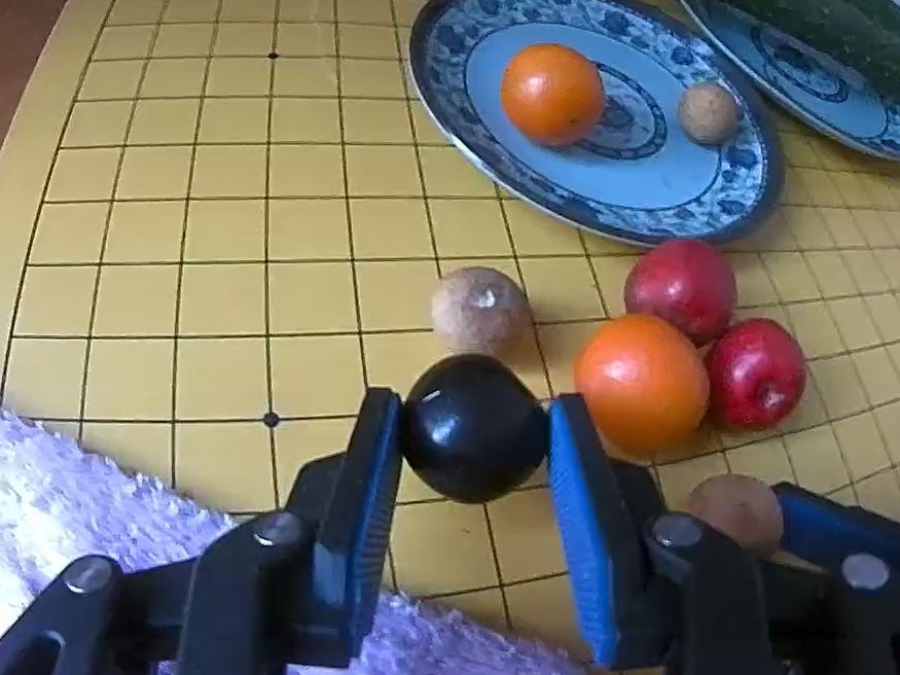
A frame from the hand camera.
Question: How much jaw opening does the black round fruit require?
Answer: 0.028m.

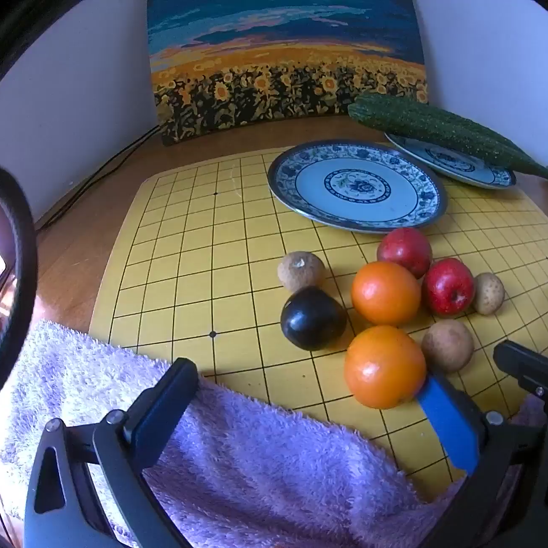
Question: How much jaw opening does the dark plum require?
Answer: 0.028m.

